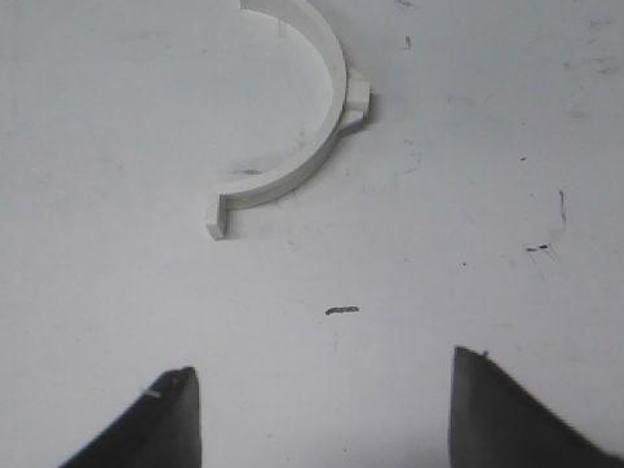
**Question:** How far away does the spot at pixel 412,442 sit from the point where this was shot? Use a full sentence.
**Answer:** Along the camera's viewing axis, the spot at pixel 412,442 is 27.8 cm out.

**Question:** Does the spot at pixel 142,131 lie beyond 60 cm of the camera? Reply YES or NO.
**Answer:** NO.

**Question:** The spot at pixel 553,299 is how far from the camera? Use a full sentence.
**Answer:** Measured from the camera, the spot at pixel 553,299 is 29.7 cm away.

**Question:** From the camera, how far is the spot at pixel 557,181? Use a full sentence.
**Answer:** The spot at pixel 557,181 sits 31.6 cm from the camera.

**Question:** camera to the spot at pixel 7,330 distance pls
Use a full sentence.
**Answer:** The depth of the spot at pixel 7,330 is 29.8 cm.

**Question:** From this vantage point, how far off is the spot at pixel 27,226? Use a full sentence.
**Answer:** Seen from the camera, the spot at pixel 27,226 lies at a depth of 31.4 cm.

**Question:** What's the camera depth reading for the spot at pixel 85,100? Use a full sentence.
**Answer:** From where the picture was taken, the spot at pixel 85,100 is about 33.6 cm away.

